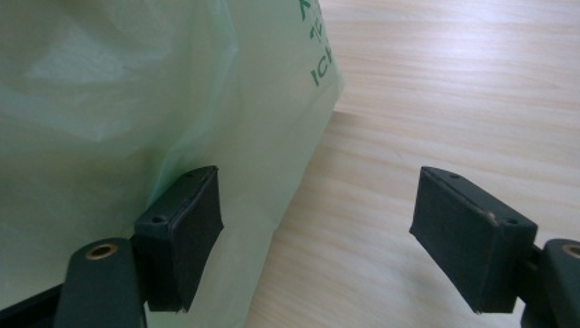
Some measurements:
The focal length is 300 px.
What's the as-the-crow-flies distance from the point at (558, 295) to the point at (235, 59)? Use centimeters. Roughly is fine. Approx. 9 cm.
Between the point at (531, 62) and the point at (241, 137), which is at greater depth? The point at (531, 62).
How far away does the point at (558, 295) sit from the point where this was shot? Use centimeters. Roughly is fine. Approx. 5 cm.
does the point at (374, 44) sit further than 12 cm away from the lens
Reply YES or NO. YES.
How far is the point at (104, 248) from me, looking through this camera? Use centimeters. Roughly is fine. Approx. 7 cm.
